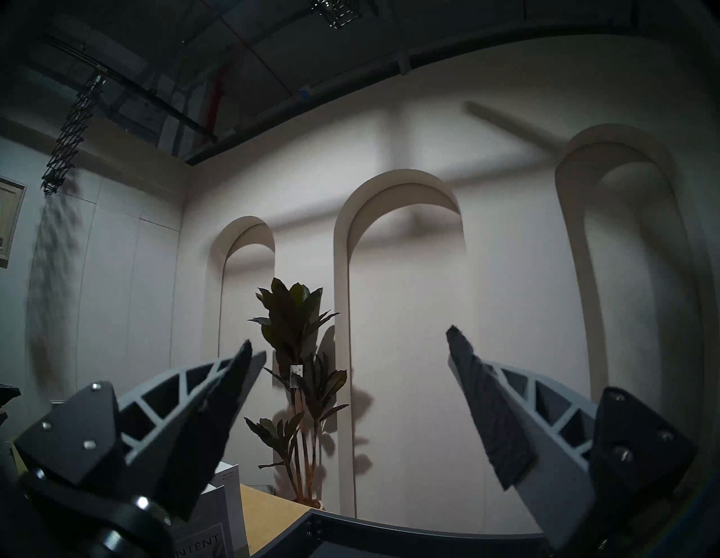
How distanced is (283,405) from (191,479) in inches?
73.30

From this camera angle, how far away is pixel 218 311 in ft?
7.772

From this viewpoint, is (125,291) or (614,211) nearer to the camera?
(614,211)

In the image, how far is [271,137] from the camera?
7.424ft

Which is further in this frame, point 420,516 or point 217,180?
point 217,180

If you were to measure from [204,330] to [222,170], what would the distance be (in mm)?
1496

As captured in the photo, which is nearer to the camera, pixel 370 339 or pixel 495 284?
pixel 495 284

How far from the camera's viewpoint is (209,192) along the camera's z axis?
8.185 feet

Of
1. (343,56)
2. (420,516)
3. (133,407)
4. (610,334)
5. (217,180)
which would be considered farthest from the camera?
(343,56)

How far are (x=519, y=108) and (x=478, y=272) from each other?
1.009 m

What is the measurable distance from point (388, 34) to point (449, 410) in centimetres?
396.3

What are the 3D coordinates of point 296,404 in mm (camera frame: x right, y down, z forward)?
(-354, 736, 1591)

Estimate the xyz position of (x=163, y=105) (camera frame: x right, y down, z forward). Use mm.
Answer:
(-1467, -1335, 1776)

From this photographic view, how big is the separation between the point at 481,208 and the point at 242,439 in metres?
2.338

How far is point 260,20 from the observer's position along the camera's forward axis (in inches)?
98.99

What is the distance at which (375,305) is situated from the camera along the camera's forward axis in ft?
5.848

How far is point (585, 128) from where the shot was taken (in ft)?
4.026

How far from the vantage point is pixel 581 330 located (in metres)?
1.109

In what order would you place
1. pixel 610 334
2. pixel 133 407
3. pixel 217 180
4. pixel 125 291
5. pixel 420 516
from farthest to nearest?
pixel 217 180, pixel 125 291, pixel 420 516, pixel 610 334, pixel 133 407

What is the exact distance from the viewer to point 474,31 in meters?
1.588

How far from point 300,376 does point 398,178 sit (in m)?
1.367

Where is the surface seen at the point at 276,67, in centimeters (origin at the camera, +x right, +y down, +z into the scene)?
(-102.8, -273.7, 316.1)

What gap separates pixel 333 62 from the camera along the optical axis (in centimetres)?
322.1
